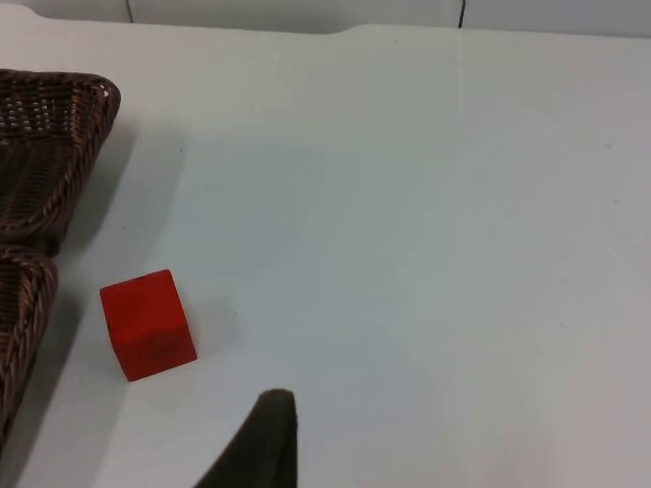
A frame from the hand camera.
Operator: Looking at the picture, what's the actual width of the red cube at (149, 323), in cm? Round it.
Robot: around 5 centimetres
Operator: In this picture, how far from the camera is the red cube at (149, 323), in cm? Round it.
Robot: around 40 centimetres
